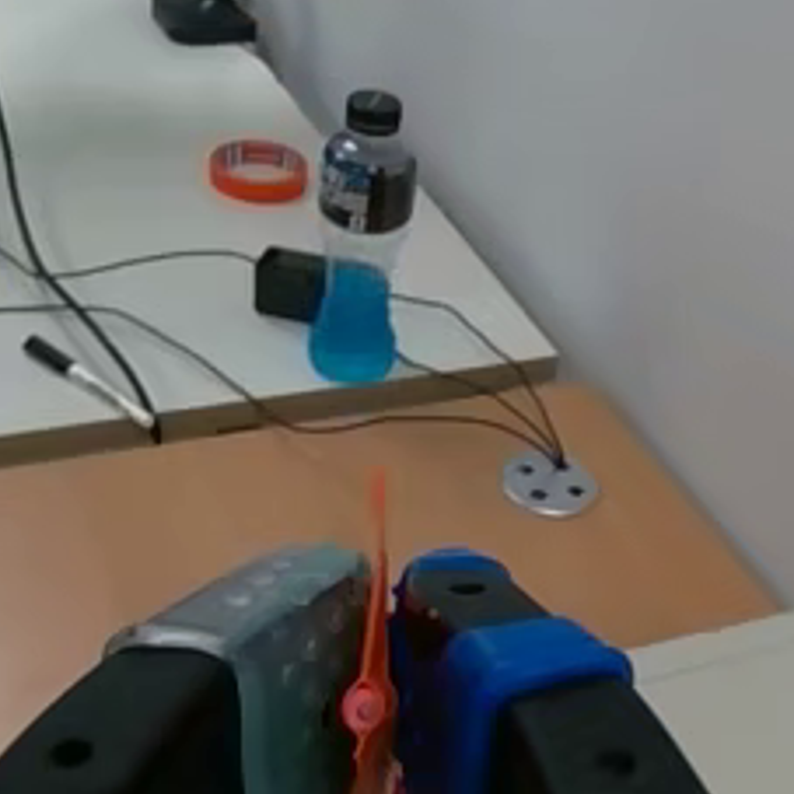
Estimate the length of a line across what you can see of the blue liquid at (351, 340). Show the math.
Actual size ≈ 9.2 cm
Edges: (351, 264), (351, 383)
Size in pixels = 383 - 264 = 119 px
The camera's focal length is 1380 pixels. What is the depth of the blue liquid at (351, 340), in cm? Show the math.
Distance = focal length × actual size / size in pixels = 1380 × 9.2 / 119 = 106.7 cm
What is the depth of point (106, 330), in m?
1.07
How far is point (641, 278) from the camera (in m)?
1.03
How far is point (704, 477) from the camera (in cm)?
101.7
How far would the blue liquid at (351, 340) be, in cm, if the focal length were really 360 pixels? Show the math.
Distance = focal length × actual size / size in pixels = 360 × 9.2 / 119 = 27.8 cm
